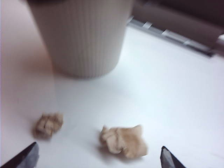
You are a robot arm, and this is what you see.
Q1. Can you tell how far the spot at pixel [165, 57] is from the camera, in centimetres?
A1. ~47.6cm

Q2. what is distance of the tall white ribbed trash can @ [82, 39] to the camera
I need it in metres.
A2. ~0.285m

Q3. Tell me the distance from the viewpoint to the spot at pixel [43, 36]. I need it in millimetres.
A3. ~321mm

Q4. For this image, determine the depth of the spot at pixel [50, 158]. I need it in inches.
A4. ~11.0in

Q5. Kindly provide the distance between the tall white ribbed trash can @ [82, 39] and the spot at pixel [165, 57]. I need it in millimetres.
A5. ~285mm

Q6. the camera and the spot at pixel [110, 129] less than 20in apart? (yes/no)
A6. Yes

